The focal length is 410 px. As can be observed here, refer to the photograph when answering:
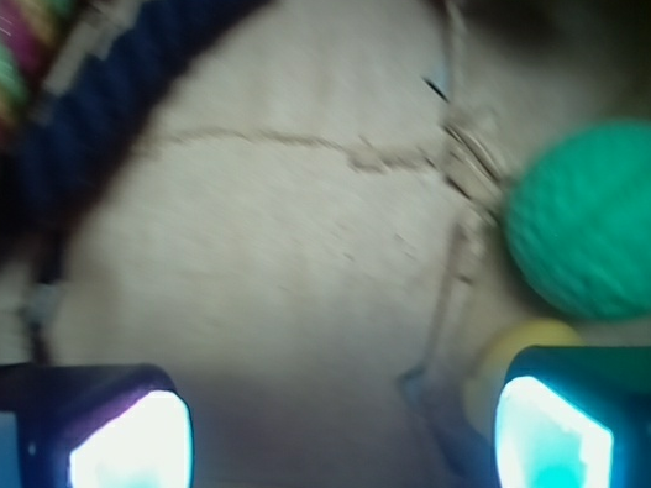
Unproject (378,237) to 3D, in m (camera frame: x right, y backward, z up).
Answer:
(0.020, -0.153, 0.002)

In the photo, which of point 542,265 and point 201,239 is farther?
point 201,239

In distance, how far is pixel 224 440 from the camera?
145 mm

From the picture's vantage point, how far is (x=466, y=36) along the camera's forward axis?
0.16m

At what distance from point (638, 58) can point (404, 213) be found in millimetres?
125

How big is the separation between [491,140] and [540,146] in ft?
0.07

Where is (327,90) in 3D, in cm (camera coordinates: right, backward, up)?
(0.1, -15.7, 5.9)

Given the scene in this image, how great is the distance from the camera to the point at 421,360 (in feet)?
0.49

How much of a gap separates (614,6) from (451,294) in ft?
0.48

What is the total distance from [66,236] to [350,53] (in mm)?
129

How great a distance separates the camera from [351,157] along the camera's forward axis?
0.16 m

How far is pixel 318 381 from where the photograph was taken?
0.15 m

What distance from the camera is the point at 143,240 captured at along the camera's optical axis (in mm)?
150

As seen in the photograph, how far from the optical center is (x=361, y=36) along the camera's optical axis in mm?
159

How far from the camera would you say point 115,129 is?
14.6 centimetres

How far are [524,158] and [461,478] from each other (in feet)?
0.40

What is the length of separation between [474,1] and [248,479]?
0.21 m

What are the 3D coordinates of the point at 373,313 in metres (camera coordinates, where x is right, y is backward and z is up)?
(0.018, -0.151, -0.026)

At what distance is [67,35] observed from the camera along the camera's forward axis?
0.498ft

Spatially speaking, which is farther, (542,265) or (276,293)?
(276,293)
